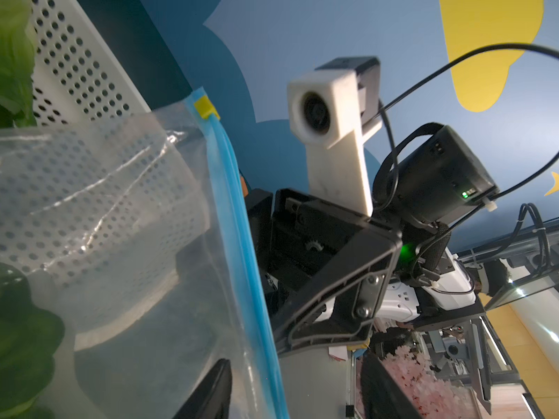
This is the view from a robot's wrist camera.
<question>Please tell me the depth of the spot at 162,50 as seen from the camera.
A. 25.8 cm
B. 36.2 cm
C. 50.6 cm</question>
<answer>C</answer>
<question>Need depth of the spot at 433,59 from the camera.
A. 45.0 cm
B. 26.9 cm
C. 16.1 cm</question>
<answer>A</answer>
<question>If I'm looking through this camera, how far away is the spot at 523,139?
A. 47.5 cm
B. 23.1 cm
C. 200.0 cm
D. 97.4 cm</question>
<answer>A</answer>
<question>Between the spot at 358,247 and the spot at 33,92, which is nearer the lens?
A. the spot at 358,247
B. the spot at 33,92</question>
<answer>A</answer>
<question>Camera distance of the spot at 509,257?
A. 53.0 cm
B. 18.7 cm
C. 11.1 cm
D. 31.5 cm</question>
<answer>A</answer>
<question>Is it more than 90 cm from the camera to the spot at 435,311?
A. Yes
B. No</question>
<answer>B</answer>
